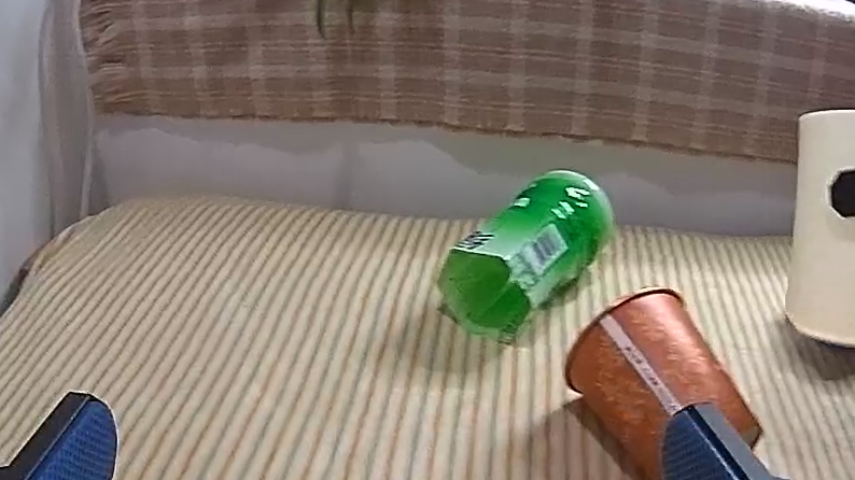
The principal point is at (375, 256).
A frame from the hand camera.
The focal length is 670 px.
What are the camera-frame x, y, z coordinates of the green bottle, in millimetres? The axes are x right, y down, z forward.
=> (75, 21, 352)
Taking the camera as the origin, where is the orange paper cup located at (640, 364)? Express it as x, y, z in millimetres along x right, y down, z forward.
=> (114, 64, 273)
